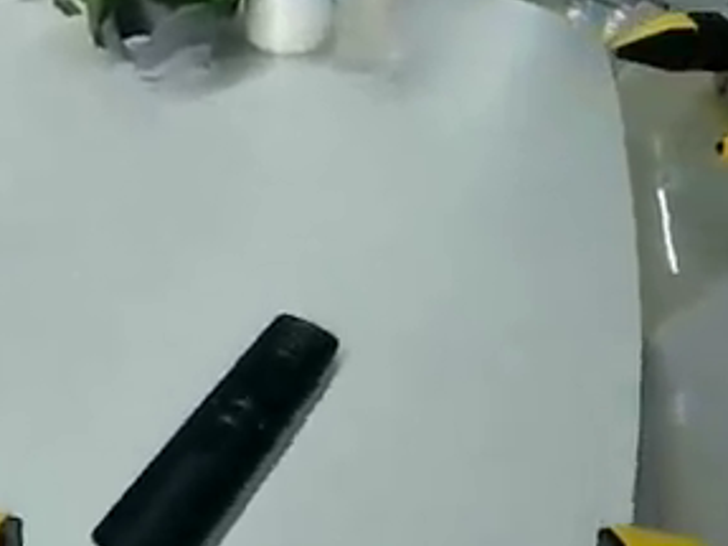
Operator: Which of the two, the spot at pixel (295, 105) or the spot at pixel (701, 521), is further from the camera? Answer in a sentence.
Robot: I'd go with the spot at pixel (295, 105).
Operator: What's the camera depth reading for the spot at pixel (579, 115) (centimeters)? Round it. Tell me briefly.
Robot: 63 cm, roughly.
Operator: Looking at this photo, what's the depth of the spot at pixel (607, 435) (centimeters)? Round it. Answer in a sentence.
Robot: It's about 26 cm away.
Operator: How far back from the lens is the spot at pixel (117, 189) (centimeters)? Round it. Answer in a sentence.
Robot: I'd estimate 36 cm.
Operator: How far away does the spot at pixel (270, 328) sit from the point where this was shot (centimeters)? Round it. Tell me briefly.
Robot: Estimated at 27 cm.
